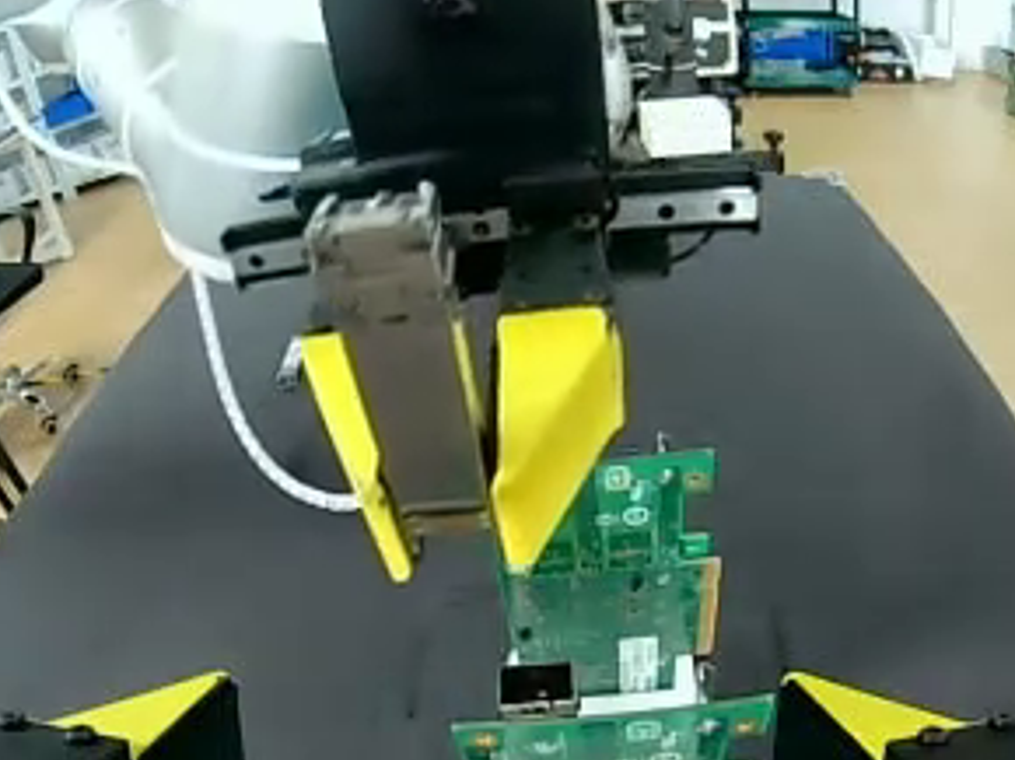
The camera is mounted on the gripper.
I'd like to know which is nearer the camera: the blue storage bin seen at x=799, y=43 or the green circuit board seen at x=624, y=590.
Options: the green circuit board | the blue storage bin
the green circuit board
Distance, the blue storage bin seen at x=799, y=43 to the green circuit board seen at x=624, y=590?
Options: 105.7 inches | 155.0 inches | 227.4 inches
155.0 inches
